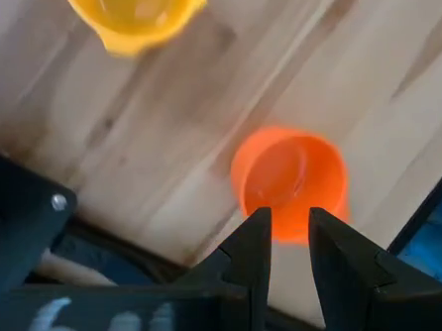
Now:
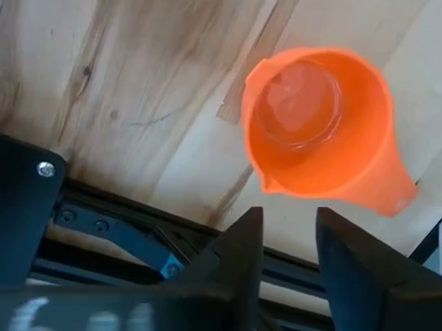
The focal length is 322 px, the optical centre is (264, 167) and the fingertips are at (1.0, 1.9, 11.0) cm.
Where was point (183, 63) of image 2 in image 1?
[188, 127]
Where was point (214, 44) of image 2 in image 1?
[217, 114]
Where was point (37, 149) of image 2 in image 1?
[56, 184]
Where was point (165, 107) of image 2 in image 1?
[167, 160]
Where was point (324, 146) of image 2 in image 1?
[291, 200]
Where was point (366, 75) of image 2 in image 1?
[330, 153]
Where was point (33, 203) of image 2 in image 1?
[38, 232]
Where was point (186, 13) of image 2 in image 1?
[200, 90]
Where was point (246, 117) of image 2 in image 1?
[246, 174]
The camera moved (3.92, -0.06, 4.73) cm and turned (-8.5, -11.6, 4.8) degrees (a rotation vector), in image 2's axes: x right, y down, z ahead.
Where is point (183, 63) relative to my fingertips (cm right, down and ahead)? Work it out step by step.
Match in image 1: (188, 127)
Lens distortion: small
Without the rotation = (188, 127) rotated by (8.5, 11.6, -4.8) degrees = (248, 83)
Disparity in x = 248 - 183 = 65 px
Pixels from centre = 248 - 264 = -16 px
Depth = (focal length * move right - pixels from centre * move ahead) / disparity = (322 * 3.92 - (-16) * 4.73) / 65 = (1262.24 - (-75.68)) / 65 = 1337.92 / 65 = 20.6 cm
Right of the camera = (x - centre x) * depth / focal length = (183 - 264) * 20.6 / 322 = -5.2 cm
Down from the camera = (y - centre y) * depth / focal length = (63 - 167) * 20.6 / 322 = -6.7 cm
Offset = (right, down, depth) - fingertips = (-5.2, -6.7, 20.6) - (1.0, 1.9, 11.0) = (-6.2, -8.6, 9.6) cm
Between the fingers? no
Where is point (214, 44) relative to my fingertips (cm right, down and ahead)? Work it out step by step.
Match in image 1: (217, 114)
Lens distortion: small
Without the rotation = (217, 114) rotated by (8.5, 11.6, -4.8) degrees = (276, 66)
Disparity in x = 276 - 214 = 62 px
Pixels from centre = 276 - 264 = 12 px
Depth = (focal length * move right - pixels from centre * move ahead) / disparity = (322 * 3.92 - 12 * 4.73) / 62 = (1262.24 - 56.76) / 62 = 1205.48 / 62 = 19.4 cm
Right of the camera = (x - centre x) * depth / focal length = (214 - 264) * 19.4 / 322 = -3.0 cm
Down from the camera = (y - centre y) * depth / focal length = (44 - 167) * 19.4 / 322 = -7.4 cm
Offset = (right, down, depth) - fingertips = (-3.0, -7.4, 19.4) - (1.0, 1.9, 11.0) = (-4.0, -9.3, 8.4) cm
Between the fingers? no
